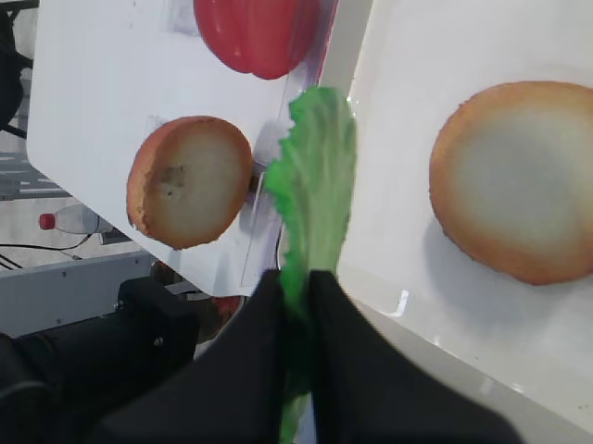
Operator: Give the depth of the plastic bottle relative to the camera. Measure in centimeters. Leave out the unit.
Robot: 89.2
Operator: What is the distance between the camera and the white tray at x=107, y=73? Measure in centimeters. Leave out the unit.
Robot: 47.3
